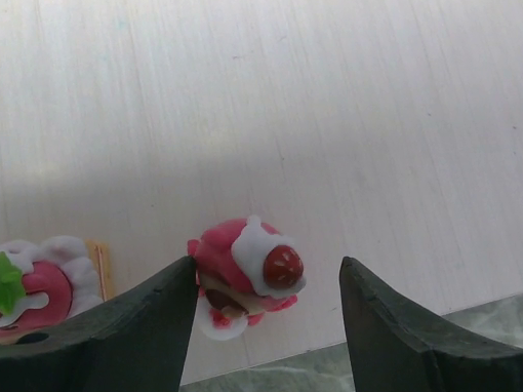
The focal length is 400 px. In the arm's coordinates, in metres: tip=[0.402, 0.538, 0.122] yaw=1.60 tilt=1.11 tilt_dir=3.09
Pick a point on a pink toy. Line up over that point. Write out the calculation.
Pink toy: pixel (249, 267)
Where the gripper would land: (266, 266)
Error right in the image: about -0.008 m
Error up in the image: about -0.002 m
Image right, in the arm's axes = (cos(yaw), sin(yaw)) = (cos(1.60), sin(1.60)) = (-0.029, 1.000)
Image up, in the arm's axes = (-sin(yaw), cos(yaw)) = (-1.000, -0.029)
Move = error right * image right + error up * image up = -0.008 * (-0.029, 1.000) + (-0.002) * (-1.000, -0.029) = (0.002, -0.008) m
Goal = tip + move = (0.402, 0.538) + (0.002, -0.008) = (0.404, 0.530) m
Distance to move = sqrt(0.002^2 + (-0.008)^2) = 0.008 m
Already lined up (within 0.02 m)? 0.008 < 0.02, so yes
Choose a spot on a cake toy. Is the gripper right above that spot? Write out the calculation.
Cake toy: pixel (12, 289)
Where the gripper would land: (266, 266)
Error right in the image: about -0.073 m
Error up in the image: about -0.011 m
Image right, in the arm's axes = (cos(yaw), sin(yaw)) = (cos(1.60), sin(1.60)) = (-0.029, 1.000)
Image up, in the arm's axes = (-sin(yaw), cos(yaw)) = (-1.000, -0.029)
Move = error right * image right + error up * image up = -0.073 * (-0.029, 1.000) + (-0.011) * (-1.000, -0.029) = (0.013, -0.073) m
Goal = tip + move = (0.402, 0.538) + (0.013, -0.073) = (0.415, 0.465) m
Distance to move = sqrt(0.013^2 + (-0.073)^2) = 0.074 m
Lined up (within 0.02 m)? 0.074 >= 0.02, so no
